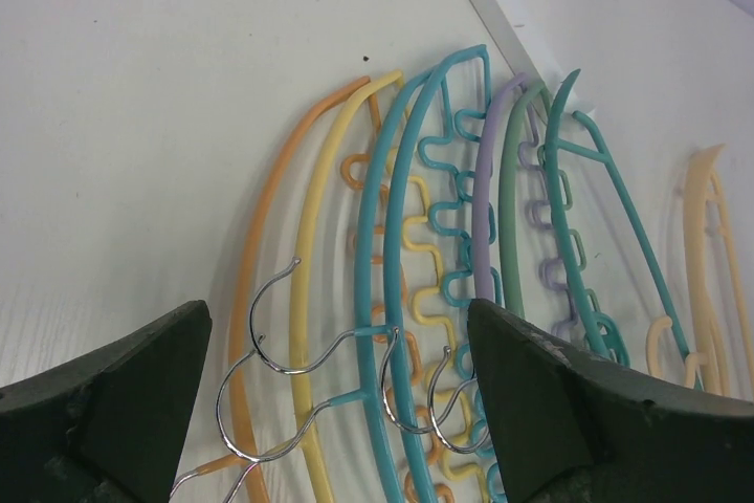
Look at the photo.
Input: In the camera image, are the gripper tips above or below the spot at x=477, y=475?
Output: Above
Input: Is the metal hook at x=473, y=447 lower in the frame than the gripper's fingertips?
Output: Yes
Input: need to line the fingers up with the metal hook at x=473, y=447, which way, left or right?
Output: Right!
